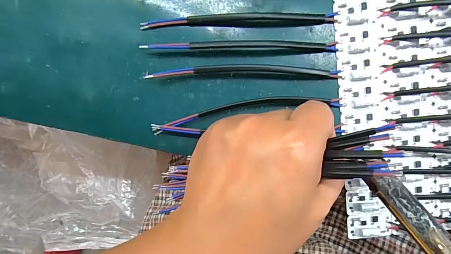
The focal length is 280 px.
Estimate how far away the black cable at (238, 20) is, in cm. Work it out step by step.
Endpoints: (141, 23), (334, 18)
True size ≈ 13.8 cm
Size in pixels = √((334 - 141)² + (23 - 18)²) = 193 px
Depth = focal length × true size / size in pixels = 280 × 13.8 / 193 = 20.0 cm
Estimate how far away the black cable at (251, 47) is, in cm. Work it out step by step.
Endpoints: (139, 45), (335, 45)
True size ≈ 14.3 cm
Size in pixels = 335 - 139 = 196 px
Depth = focal length × true size / size in pixels = 280 × 14.3 / 196 = 20.4 cm
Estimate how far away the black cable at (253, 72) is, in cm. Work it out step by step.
Endpoints: (146, 75), (339, 74)
True size ≈ 14.2 cm
Size in pixels = √((339 - 146)² + (75 - 74)²) = 193 px
Depth = focal length × true size / size in pixels = 280 × 14.2 / 193 = 20.6 cm
